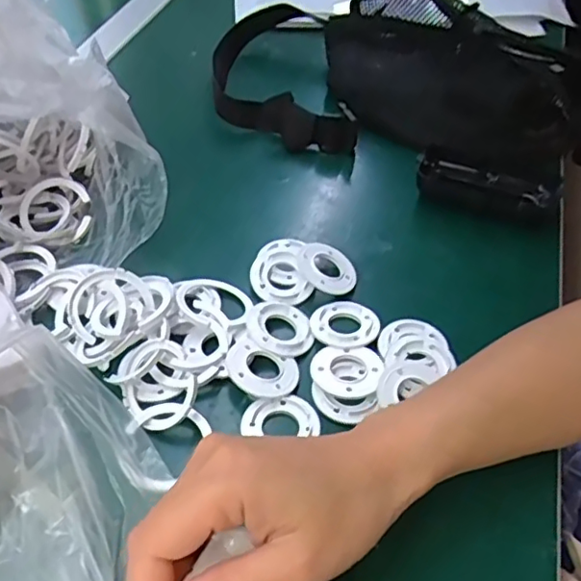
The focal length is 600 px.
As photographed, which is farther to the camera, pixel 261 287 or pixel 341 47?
pixel 341 47

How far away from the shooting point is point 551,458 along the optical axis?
12.42 inches

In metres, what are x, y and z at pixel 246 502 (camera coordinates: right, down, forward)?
(-0.016, 0.078, 0.214)

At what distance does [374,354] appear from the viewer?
36.9cm

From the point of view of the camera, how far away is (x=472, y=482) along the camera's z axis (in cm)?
30.4

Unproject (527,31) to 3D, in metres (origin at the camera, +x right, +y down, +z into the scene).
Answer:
(0.329, -0.358, 0.847)

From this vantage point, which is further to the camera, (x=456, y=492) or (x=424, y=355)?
(x=424, y=355)

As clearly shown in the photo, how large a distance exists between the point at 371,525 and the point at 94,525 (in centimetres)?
13.9

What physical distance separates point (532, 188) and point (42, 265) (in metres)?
0.387

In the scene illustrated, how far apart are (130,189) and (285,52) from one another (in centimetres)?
31.2

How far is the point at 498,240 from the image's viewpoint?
476 mm

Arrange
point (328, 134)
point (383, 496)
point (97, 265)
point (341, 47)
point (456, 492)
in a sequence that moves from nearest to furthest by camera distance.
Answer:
point (383, 496) → point (456, 492) → point (97, 265) → point (328, 134) → point (341, 47)

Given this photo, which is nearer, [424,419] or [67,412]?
[424,419]

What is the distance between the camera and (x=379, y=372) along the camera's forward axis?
356mm

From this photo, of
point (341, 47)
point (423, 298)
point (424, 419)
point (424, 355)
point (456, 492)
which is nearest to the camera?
point (424, 419)

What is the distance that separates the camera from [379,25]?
610mm

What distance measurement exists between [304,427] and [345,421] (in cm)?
2.5

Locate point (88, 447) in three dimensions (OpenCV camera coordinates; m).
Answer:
(-0.105, 0.082, 0.307)

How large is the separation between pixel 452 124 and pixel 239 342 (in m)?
0.302

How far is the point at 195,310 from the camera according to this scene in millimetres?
384

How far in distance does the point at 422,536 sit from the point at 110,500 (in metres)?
0.159

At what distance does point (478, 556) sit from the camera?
0.288 meters

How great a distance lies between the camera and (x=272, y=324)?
0.398 metres
